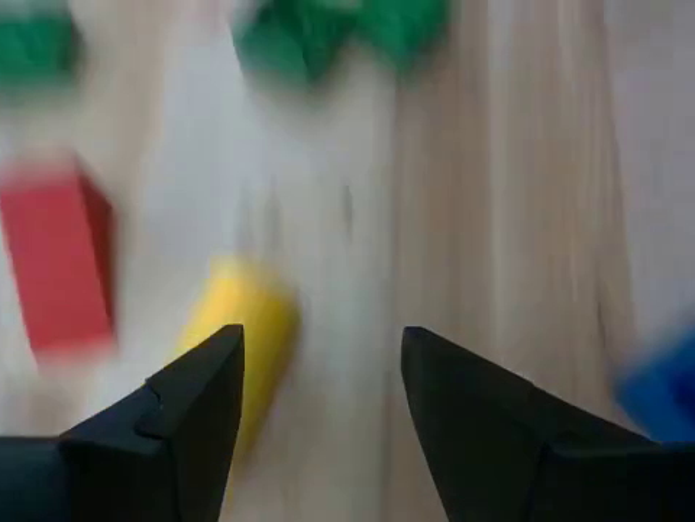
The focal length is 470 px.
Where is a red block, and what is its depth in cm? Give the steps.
Location: (55, 210)
Endpoints: (47, 166), (83, 354)
Span in the image = sqrt((83 - 47)^2 + (354 - 166)^2) = 191 px
Physical span ≈ 6.4 cm
Depth = focal length * physical span / span in the image = 470 * 6.4 / 191 = 15.7 cm
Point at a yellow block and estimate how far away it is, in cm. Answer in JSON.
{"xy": [248, 299], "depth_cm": 14.9}
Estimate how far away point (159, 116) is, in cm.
18.6
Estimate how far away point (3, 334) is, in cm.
16.6
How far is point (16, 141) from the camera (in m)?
0.189
